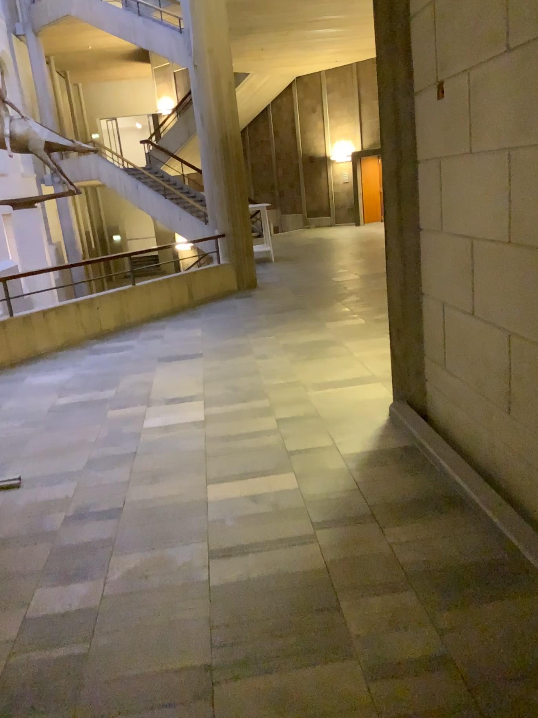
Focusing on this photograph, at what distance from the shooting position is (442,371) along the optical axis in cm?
374

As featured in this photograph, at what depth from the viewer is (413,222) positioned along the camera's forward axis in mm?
3878

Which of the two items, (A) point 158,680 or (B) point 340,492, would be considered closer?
(A) point 158,680

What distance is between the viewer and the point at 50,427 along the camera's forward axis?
467 centimetres

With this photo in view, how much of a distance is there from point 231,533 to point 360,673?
3.48 ft

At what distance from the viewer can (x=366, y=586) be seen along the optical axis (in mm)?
2499

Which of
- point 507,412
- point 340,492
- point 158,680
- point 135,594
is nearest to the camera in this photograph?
point 158,680

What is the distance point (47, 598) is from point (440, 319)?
253 cm

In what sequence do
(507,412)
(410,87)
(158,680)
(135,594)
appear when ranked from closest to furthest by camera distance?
(158,680) → (135,594) → (507,412) → (410,87)

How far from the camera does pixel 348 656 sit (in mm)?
2147

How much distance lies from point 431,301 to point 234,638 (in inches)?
91.2

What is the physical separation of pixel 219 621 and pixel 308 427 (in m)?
1.92

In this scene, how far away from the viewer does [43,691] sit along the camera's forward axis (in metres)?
2.13

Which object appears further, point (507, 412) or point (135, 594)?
point (507, 412)

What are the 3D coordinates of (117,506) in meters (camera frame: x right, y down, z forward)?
(-0.81, 0.79, 3.35)

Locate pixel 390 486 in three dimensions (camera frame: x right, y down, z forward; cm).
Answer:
(64, 67, 328)

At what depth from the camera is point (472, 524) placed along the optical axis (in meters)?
2.85

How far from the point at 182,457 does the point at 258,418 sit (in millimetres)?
713

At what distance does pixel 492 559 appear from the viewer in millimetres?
2584

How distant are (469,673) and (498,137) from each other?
208 cm

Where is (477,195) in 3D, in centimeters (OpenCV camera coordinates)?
(99, -77, 293)

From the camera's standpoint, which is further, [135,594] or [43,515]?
[43,515]

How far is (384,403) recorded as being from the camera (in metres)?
4.50
